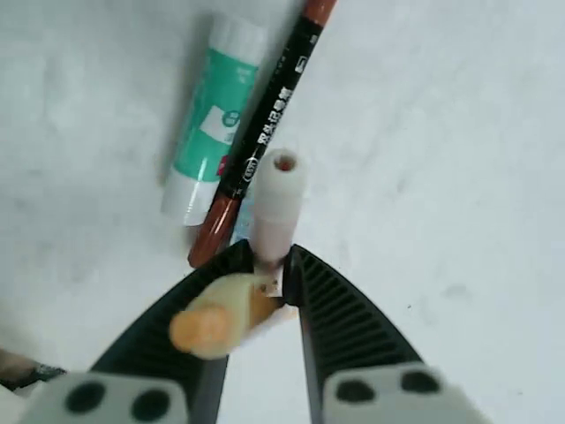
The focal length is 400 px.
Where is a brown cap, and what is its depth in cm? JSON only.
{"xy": [222, 214], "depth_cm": 17.0}
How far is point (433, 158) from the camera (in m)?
0.171
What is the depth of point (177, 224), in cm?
18.0
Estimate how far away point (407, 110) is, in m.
0.163
